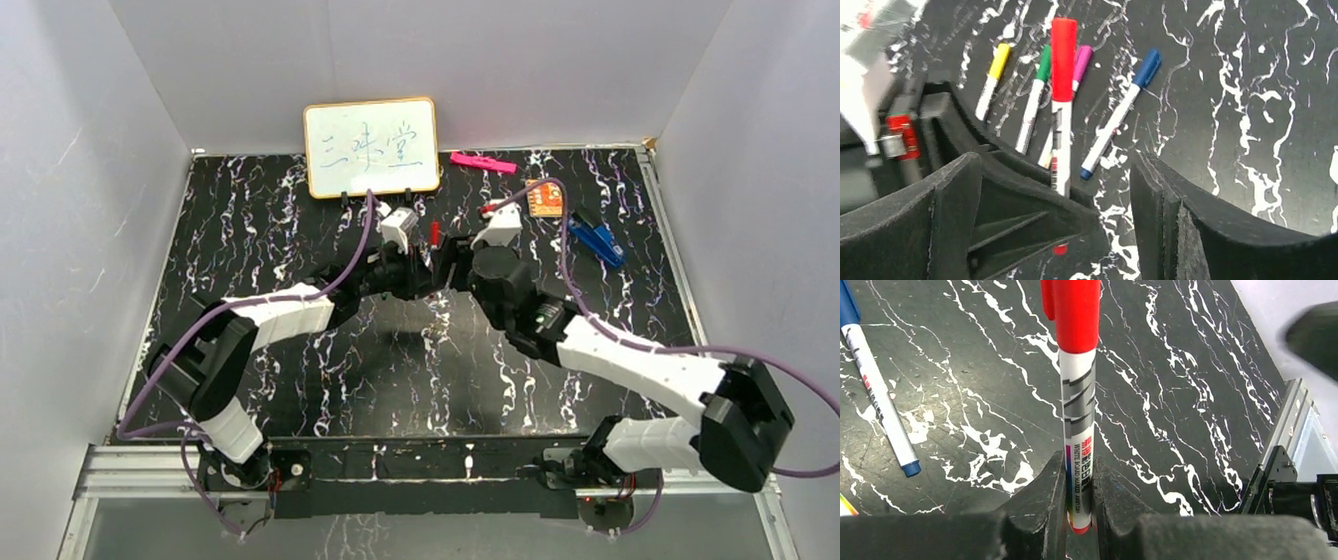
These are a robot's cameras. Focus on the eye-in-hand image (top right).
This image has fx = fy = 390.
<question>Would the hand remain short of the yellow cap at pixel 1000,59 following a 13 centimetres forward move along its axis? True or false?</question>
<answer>True</answer>
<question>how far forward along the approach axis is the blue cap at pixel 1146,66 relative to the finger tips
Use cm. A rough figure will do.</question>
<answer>19 centimetres</answer>
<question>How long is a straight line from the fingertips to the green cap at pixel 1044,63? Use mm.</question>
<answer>269 millimetres</answer>
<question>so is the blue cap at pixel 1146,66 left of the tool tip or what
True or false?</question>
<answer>False</answer>
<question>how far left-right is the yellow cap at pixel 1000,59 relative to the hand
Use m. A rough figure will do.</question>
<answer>0.07 metres left</answer>
